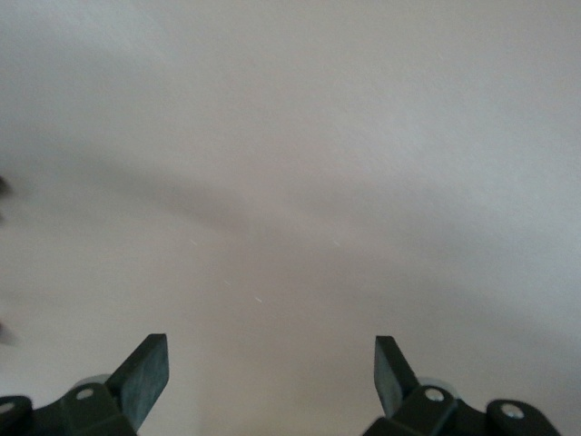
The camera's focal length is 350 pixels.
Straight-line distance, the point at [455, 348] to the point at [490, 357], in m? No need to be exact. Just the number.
0.05
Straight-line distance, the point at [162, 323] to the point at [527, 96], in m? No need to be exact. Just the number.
0.41
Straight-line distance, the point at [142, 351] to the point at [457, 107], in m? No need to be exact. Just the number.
0.31
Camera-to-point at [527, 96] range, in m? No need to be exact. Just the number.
0.32
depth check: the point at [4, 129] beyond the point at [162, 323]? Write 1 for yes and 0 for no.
0
